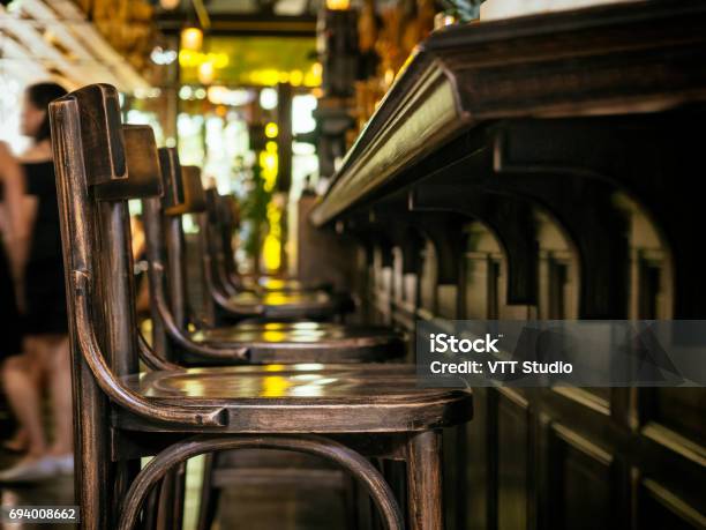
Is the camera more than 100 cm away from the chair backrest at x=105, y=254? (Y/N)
Y.

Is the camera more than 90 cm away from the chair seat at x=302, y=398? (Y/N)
Y.

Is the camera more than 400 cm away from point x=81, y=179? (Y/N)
N.

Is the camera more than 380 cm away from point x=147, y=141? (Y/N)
N.

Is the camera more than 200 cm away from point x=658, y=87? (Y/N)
N.

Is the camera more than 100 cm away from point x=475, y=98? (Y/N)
Y.

